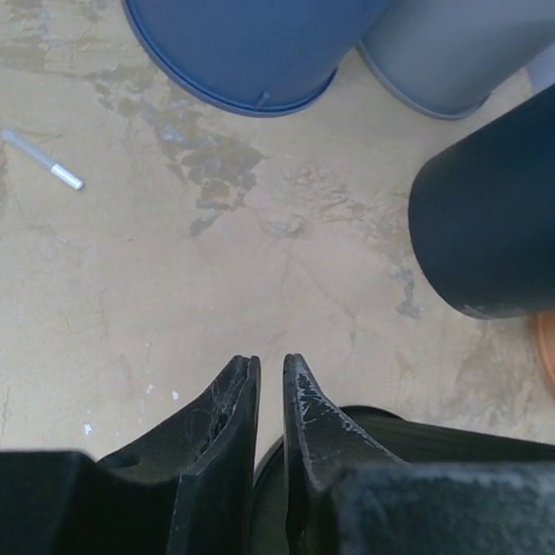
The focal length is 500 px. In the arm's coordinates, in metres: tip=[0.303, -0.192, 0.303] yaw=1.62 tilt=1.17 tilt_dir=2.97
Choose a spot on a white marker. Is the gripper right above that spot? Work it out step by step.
White marker: pixel (41, 160)
Going straight down, the gripper lands at: (122, 398)
Error right in the image ≈ -0.083 m
Error up in the image ≈ 0.185 m
Image right, in the arm's axes = (cos(yaw), sin(yaw)) = (cos(1.62), sin(1.62)) = (-0.049, 0.999)
Image up, in the arm's axes = (-sin(yaw), cos(yaw)) = (-0.999, -0.049)
Move = error right × image right + error up × image up = -0.083 × (-0.049, 0.999) + 0.185 × (-0.999, -0.049) = (-0.181, -0.092) m
Target = tip + move = (0.303, -0.192) + (-0.181, -0.092) = (0.122, -0.284) m
Length of the move = √((-0.181)² + (-0.092)²) = 0.203 m
Lined up (within 0.02 m)? 0.203 ≥ 0.02, so no
